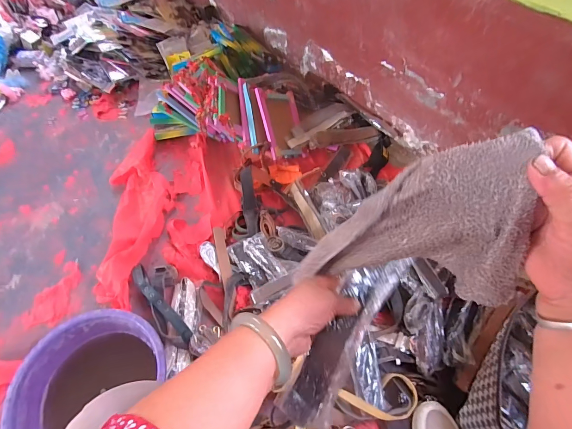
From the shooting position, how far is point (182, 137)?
118.3cm

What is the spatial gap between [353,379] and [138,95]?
124.5cm

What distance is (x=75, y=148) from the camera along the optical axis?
117.5 centimetres

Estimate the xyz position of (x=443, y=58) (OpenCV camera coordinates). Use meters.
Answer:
(0.408, -0.406, 0.879)

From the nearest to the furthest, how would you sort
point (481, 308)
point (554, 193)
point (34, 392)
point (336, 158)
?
point (554, 193), point (34, 392), point (481, 308), point (336, 158)

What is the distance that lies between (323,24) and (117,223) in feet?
2.974

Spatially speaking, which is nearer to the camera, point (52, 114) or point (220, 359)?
point (220, 359)

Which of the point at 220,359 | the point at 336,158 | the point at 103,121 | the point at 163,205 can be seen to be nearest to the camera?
the point at 220,359

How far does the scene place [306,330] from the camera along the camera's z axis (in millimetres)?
330

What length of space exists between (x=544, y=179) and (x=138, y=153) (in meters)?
1.089

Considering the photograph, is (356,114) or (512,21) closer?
(512,21)

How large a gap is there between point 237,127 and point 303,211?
341mm

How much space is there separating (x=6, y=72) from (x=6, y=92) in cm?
12.6

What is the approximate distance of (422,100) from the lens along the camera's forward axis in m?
0.999

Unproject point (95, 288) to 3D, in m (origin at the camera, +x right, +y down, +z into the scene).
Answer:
(-0.473, 0.184, 0.842)

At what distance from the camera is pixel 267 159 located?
1.077 metres

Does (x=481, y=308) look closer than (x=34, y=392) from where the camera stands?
No

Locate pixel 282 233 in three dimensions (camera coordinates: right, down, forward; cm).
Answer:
(-1.0, 4.8, 85.3)

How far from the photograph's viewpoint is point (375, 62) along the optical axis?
41.38 inches

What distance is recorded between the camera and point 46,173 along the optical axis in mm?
1108

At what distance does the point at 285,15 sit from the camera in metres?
1.244

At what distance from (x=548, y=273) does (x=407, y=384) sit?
1.768 feet

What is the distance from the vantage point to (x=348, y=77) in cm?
117.4
